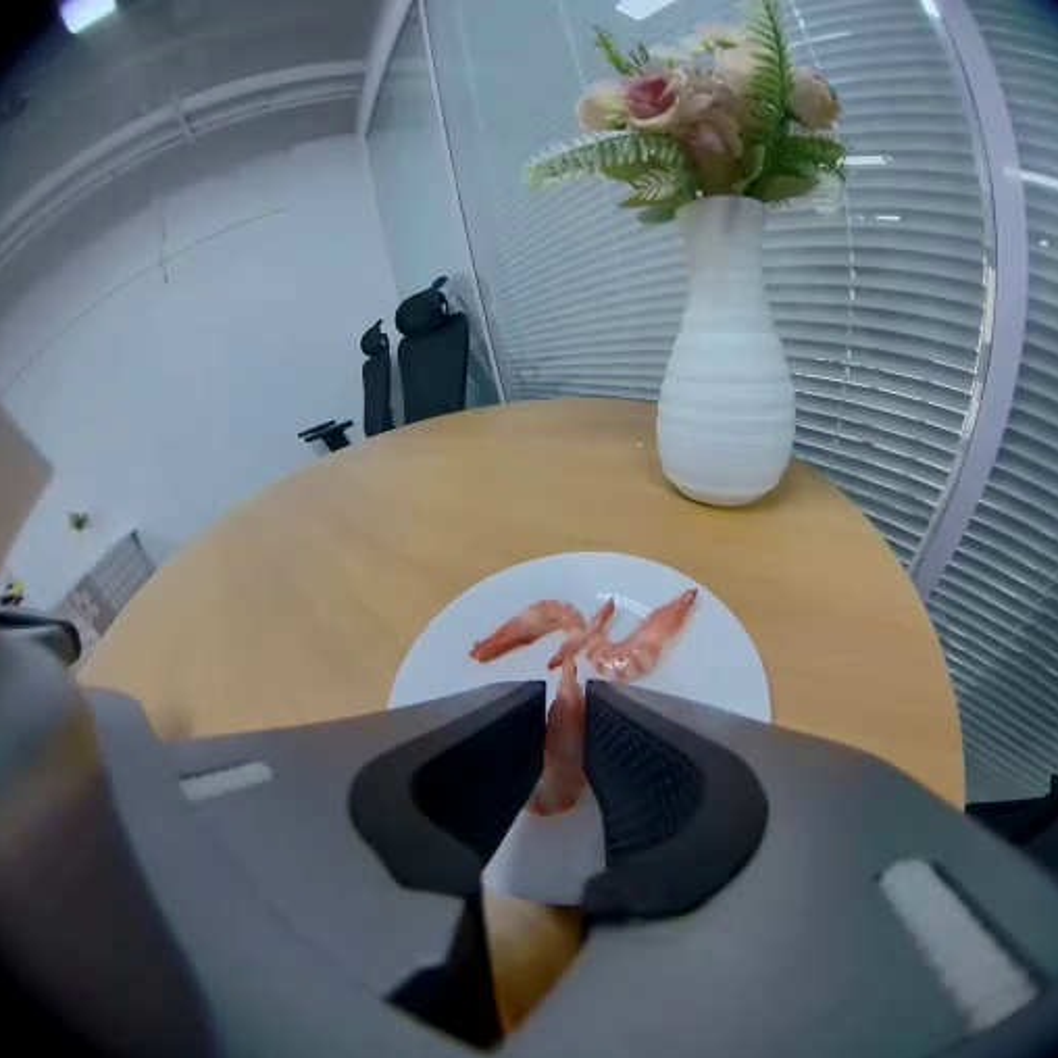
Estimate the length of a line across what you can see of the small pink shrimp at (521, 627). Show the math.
Real size ~ 5.1 cm
Edge pixels: (475, 644), (575, 609)
Size in pixels = sqrt((575 - 475)**2 + (644 - 609)**2) = 106 px
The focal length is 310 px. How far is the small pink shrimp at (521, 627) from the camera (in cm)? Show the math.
Distance = focal length * real size / size in pixels = 310 * 5.1 / 106 = 14.9 cm
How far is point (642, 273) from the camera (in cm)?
42.5
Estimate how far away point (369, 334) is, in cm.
142.9
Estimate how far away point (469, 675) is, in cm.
13.0
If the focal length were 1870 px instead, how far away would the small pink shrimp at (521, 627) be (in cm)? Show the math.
Distance = focal length * real size / size in pixels = 1870 * 5.1 / 106 = 90.0 cm
